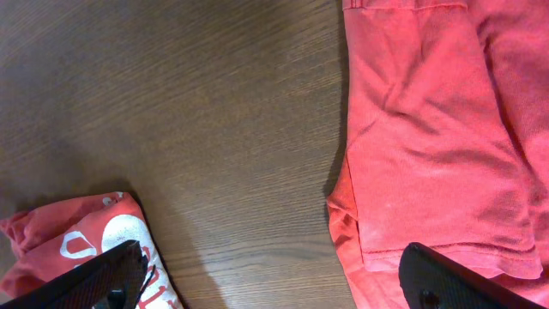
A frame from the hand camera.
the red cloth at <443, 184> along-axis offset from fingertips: 9.4cm
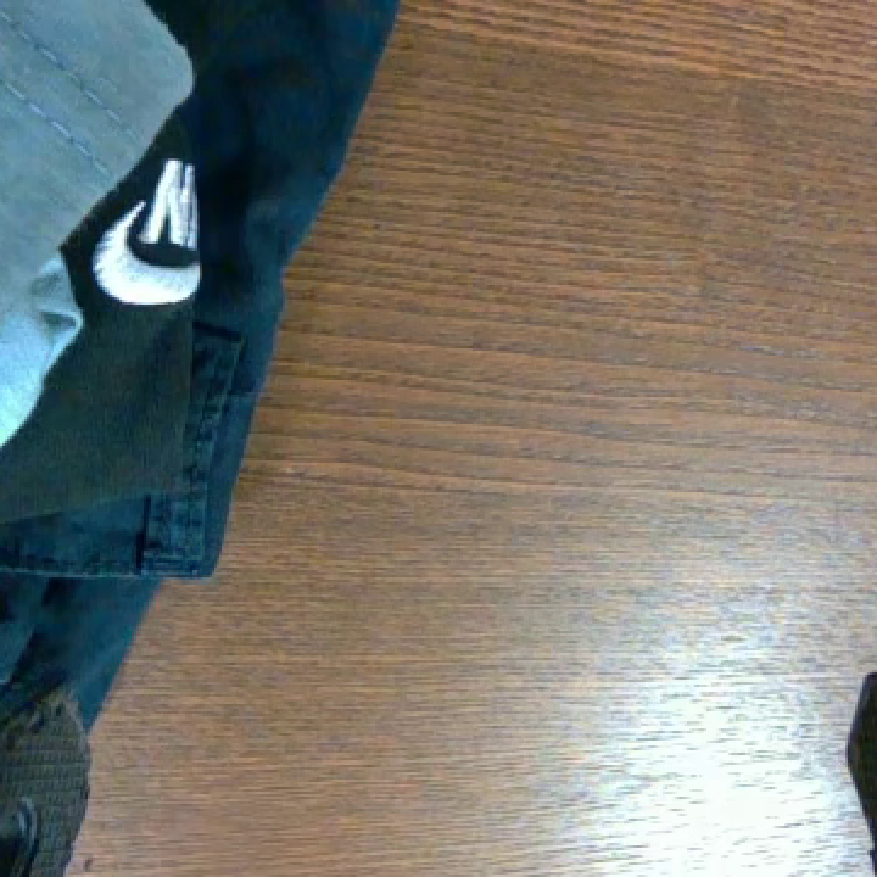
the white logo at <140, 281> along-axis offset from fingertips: 5.8cm
